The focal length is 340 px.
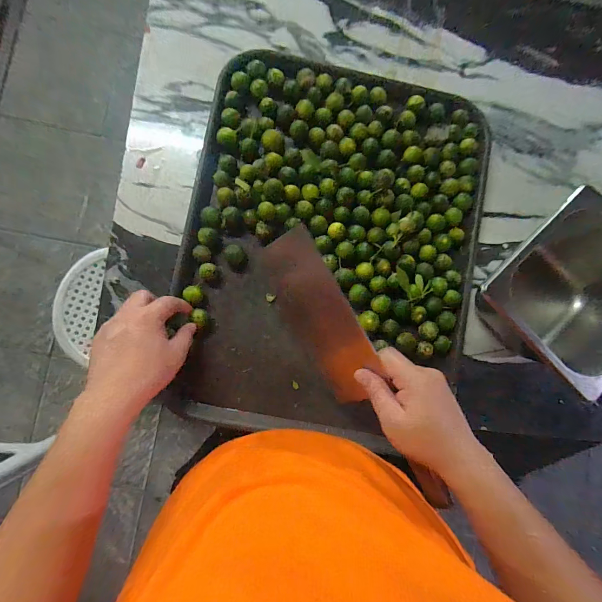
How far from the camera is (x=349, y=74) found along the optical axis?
444 millimetres

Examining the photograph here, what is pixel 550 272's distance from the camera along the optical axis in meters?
0.433

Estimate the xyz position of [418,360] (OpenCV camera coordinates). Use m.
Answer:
(0.139, 0.070, 0.397)

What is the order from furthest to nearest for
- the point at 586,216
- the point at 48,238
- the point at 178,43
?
the point at 48,238, the point at 178,43, the point at 586,216

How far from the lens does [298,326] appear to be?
1.356ft

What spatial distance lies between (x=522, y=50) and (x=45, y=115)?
160.2cm

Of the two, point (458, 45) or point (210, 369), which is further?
point (458, 45)

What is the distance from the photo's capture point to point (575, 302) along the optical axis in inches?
16.61

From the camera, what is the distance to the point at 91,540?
0.905ft

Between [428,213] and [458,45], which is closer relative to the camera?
[428,213]

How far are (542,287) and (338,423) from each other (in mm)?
322

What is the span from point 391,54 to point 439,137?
0.489ft

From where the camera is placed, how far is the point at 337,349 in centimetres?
40.5

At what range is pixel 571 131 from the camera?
0.470 meters

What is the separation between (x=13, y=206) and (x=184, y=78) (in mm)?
1240

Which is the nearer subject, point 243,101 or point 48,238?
point 243,101

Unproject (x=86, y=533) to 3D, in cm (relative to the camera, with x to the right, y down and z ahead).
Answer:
(-17.2, 18.6, 27.3)

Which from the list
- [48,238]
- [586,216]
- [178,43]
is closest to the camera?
[586,216]

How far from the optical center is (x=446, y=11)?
18.63 inches

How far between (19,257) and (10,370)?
41.2 cm

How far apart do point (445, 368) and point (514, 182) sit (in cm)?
26.9

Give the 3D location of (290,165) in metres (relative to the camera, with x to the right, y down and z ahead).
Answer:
(-0.013, -0.162, 0.414)

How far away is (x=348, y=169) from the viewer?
1.372 feet
